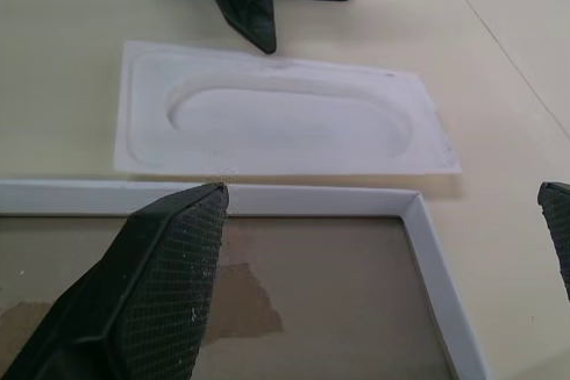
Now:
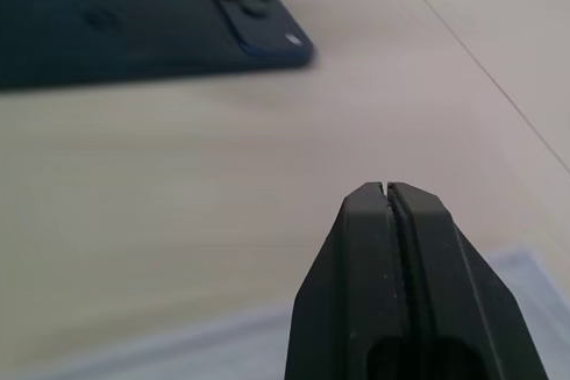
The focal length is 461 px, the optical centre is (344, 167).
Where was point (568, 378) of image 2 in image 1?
[484, 192]
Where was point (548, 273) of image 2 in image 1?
[484, 141]
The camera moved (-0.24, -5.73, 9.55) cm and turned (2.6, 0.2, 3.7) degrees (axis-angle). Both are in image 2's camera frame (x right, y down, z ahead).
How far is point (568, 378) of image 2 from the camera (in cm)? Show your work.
Match in image 1: (484, 192)
Lens distortion: small
Corrected for the turn = (484, 192) rotated by (-2.6, -0.2, -3.7) degrees = (485, 204)
Parallax in y = 204 - 378 = -174 px
Pixels from centre = 204 - 167 = 37 px
Depth = (focal length * move down - pixels from centre * move ahead) / parallax = (461 * (-5.73) - 37 * 9.55) / (-174) = (-2641.53 - 353.35) / (-174) = -2994.88 / (-174) = 17.2 cm
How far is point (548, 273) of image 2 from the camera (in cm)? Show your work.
Match in image 1: (484, 141)
Lens distortion: small
Corrected for the turn = (484, 141) rotated by (-2.6, -0.2, -3.7) degrees = (481, 153)
Parallax in y = 153 - 273 = -120 px
Pixels from centre = 153 - 167 = -14 px
Depth = (focal length * move down - pixels from centre * move ahead) / parallax = (461 * (-5.73) - (-14) * 9.55) / (-120) = (-2641.53 - (-133.7)) / (-120) = -2507.83 / (-120) = 20.9 cm
